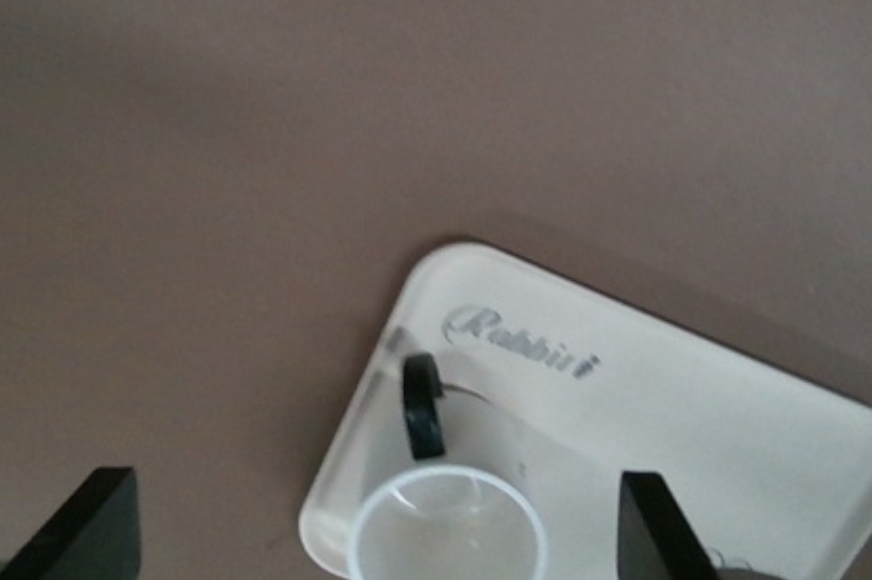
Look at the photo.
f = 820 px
Along the approach direction, how far must the gripper still advance to reach the cup seen at <448, 545>?
(1) 16.4 inches
(2) 11.4 inches
-> 2
Quick sanity check: is the tray seen at <740, 429> closer than 30 inches to the end effector tips?
(1) Yes
(2) No
-> 1
Relative to my fingertips, how far to the side is the cup seen at <448, 545>?
(1) 0.8 inches to the right
(2) 0.8 inches to the left
-> 1
From the hand camera, give the cup seen at <448, 545>'s vertical offset from the gripper centerline.
(1) 6.3 inches up
(2) 6.3 inches down
-> 2
